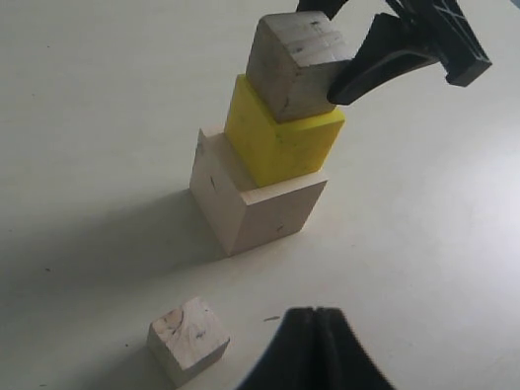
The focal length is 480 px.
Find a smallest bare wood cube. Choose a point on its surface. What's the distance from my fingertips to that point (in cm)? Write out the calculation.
Where the fingertips would meet: at (320, 344), depth ≈ 12.0 cm
Smallest bare wood cube: at (188, 339), depth ≈ 32.8 cm
Ahead = object depth - fingertip depth = 32.8 - 12.0 = 20.8 cm
Right of the fingertips ≈ -8.6 cm
Down from the fingertips ≈ 5.1 cm
Total distance = √(ahead² + right² + down²) = √(20.8² + (-8.6)² + 5.1²) = 23.1 cm
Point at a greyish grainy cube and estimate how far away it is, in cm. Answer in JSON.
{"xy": [293, 61], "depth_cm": 29.3}
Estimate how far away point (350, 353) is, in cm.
9.3
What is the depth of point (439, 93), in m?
0.668
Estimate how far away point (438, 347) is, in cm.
43.3
